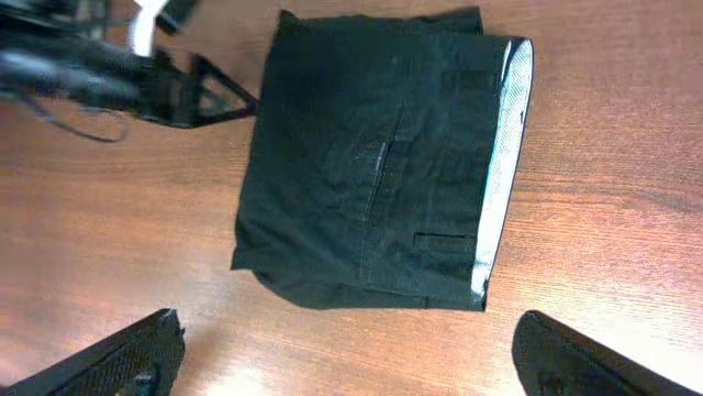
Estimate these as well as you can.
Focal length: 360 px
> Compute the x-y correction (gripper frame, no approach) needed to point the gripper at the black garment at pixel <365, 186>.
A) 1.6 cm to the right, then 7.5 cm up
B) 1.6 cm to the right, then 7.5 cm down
B) 1.6 cm to the right, then 7.5 cm down
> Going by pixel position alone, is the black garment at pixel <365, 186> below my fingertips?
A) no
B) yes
A) no
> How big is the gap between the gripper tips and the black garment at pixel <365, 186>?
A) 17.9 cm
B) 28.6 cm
B) 28.6 cm
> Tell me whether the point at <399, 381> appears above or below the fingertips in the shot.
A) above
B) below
B) below
